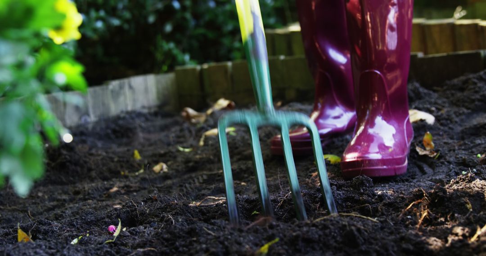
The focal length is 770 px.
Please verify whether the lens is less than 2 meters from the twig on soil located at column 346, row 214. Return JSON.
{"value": true}

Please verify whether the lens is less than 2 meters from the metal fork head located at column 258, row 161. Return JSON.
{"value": true}

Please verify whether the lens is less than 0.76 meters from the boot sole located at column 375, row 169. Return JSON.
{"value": false}

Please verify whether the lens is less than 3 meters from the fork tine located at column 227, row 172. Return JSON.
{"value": true}

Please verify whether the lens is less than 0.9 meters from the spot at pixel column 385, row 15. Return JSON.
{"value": false}

